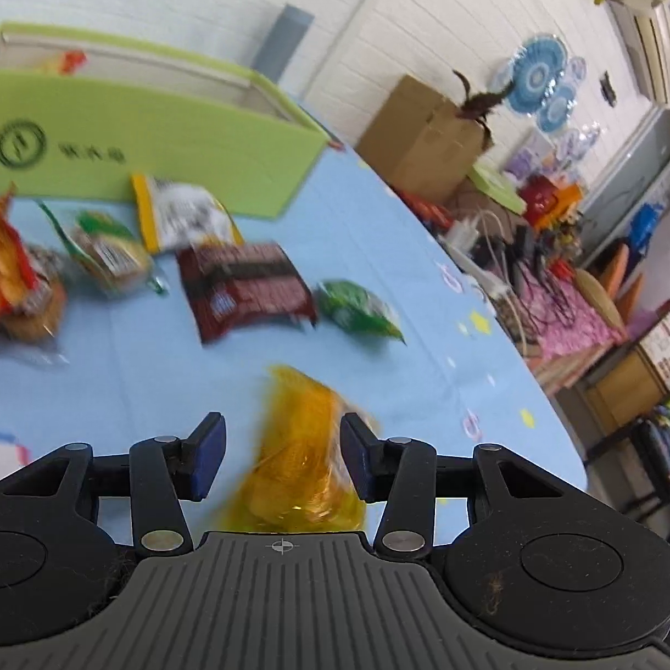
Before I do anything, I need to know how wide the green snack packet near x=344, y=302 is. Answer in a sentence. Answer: The width of the green snack packet near x=344, y=302 is 33 millimeters.
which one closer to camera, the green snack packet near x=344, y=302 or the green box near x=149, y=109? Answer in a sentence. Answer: Of the green snack packet near x=344, y=302 and the green box near x=149, y=109, the camera is closer to the green box.
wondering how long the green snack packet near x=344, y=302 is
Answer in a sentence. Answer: The longest visible dimension of the green snack packet near x=344, y=302 is 71 millimeters.
